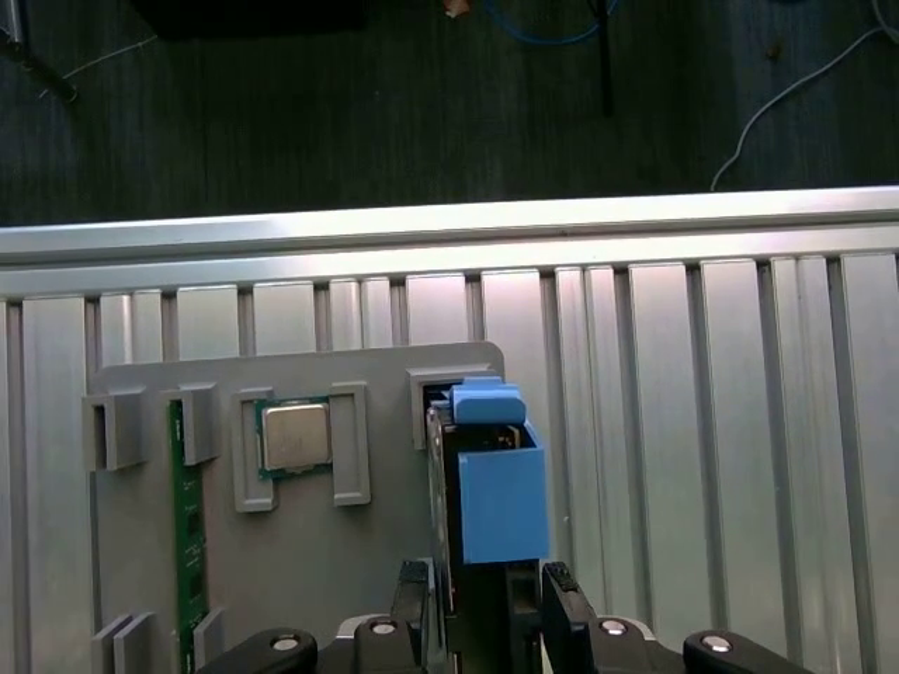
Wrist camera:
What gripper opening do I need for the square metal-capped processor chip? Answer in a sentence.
The square metal-capped processor chip has a width of 3.1 cm.
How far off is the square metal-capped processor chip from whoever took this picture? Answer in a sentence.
The square metal-capped processor chip sits 26.9 cm from the camera.
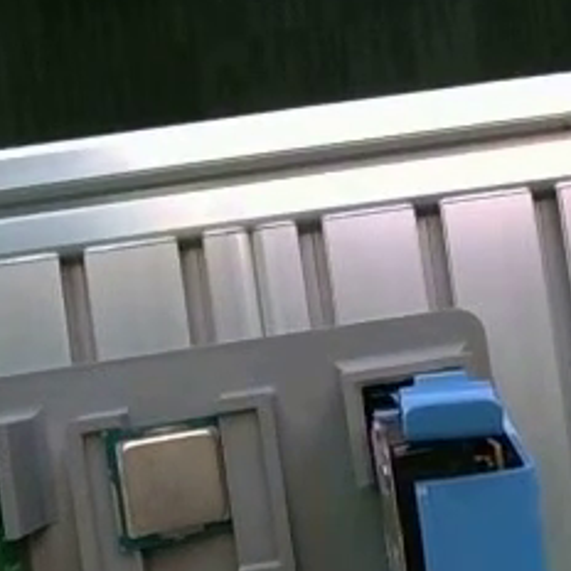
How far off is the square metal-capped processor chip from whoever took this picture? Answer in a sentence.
The square metal-capped processor chip sits 30.2 cm from the camera.
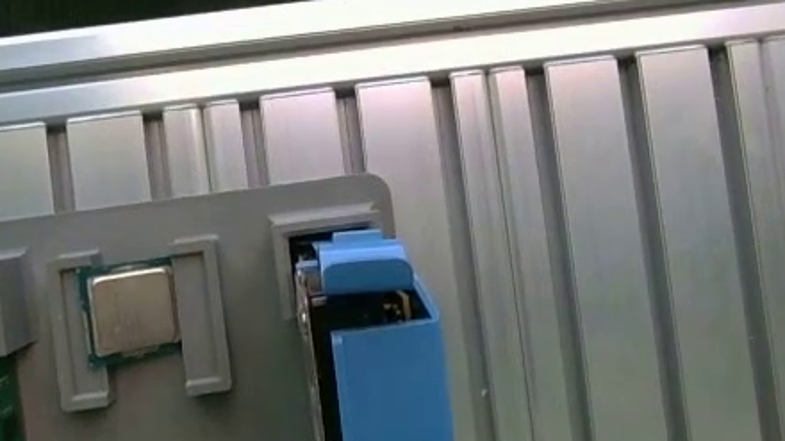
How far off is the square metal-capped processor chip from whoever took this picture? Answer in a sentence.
The square metal-capped processor chip sits 26.8 cm from the camera.
